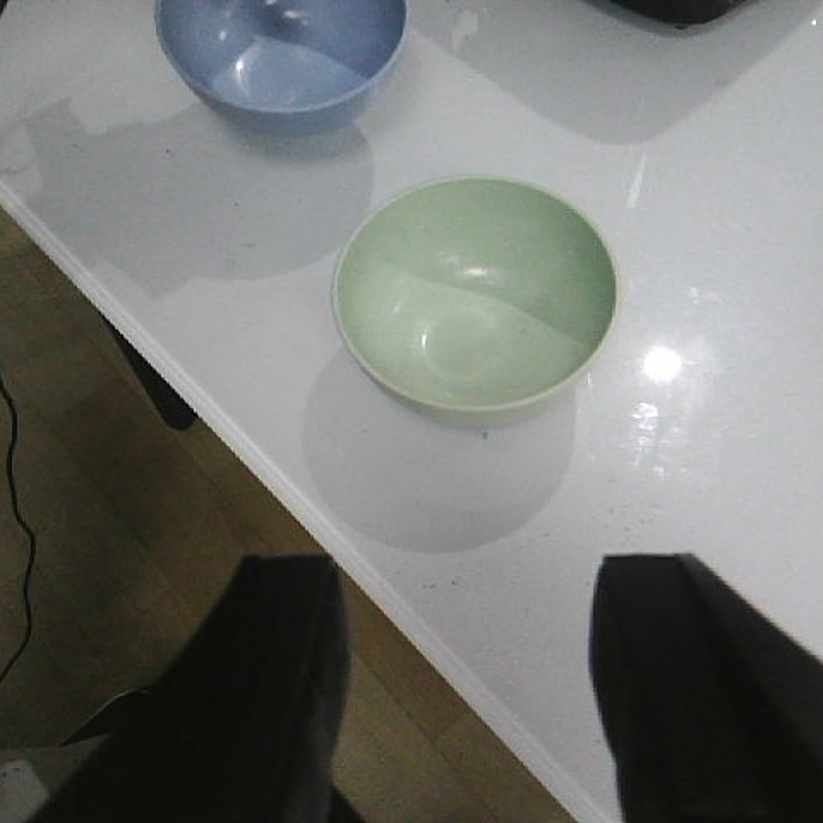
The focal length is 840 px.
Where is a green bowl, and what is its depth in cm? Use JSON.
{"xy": [475, 292], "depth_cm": 46.1}
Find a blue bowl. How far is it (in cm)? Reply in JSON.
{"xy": [288, 67], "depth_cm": 54.3}
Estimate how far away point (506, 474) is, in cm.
40.7
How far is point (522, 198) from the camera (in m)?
0.422
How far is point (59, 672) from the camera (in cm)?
112.6
